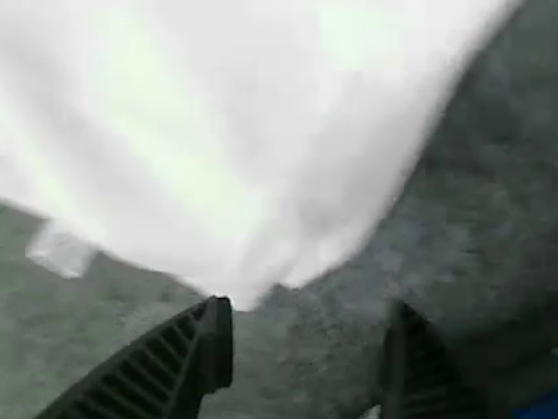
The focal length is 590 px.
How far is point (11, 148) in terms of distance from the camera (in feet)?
0.598

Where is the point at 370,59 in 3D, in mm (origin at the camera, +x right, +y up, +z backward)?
(27, 44, -177)

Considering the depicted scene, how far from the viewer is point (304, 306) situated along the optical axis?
0.207 m

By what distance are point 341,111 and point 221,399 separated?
116 millimetres

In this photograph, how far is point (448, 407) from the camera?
0.313 ft

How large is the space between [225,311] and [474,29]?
0.111m

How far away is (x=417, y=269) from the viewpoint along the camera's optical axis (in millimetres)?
203

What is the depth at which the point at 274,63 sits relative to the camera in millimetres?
177

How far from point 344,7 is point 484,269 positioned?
9.9 centimetres

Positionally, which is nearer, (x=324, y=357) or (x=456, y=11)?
(x=456, y=11)

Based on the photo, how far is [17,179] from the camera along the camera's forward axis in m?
0.186

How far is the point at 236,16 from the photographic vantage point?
0.562 feet

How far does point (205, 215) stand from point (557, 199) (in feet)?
0.376

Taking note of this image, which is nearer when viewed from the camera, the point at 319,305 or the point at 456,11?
the point at 456,11

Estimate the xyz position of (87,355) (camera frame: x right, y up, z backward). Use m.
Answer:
(-0.069, -0.052, -0.211)

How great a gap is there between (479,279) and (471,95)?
64 mm

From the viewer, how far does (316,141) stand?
18.5cm

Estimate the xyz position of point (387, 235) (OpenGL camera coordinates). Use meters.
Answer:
(0.036, -0.009, -0.198)

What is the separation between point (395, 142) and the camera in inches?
7.34

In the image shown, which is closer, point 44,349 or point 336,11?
point 336,11

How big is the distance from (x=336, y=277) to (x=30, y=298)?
105 millimetres
